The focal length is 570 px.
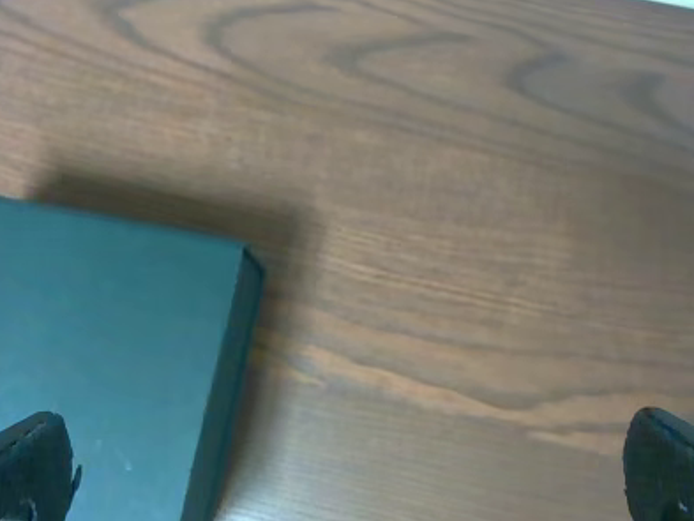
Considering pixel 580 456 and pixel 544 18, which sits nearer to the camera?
pixel 580 456

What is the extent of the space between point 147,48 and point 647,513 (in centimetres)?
46.0

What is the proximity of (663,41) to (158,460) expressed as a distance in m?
0.464

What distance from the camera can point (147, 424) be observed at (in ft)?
1.014

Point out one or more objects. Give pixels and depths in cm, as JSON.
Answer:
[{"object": "container", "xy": [45, 364], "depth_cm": 31.6}]

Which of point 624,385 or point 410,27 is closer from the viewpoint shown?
point 624,385

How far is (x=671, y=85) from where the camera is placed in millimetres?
434

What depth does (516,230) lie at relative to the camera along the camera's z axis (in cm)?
41.3

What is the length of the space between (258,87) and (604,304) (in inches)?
11.80

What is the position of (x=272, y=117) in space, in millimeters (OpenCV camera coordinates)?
(-56, -109, 433)

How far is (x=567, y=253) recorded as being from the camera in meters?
0.409

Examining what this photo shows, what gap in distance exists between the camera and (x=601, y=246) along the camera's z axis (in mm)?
410

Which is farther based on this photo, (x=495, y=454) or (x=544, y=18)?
(x=544, y=18)

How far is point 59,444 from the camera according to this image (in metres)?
0.093

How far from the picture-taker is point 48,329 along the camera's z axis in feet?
1.047

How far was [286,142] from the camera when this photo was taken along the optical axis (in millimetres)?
429

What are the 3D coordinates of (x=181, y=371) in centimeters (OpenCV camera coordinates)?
(-9.1, 6.1, 31.4)

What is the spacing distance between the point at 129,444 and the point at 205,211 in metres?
0.176
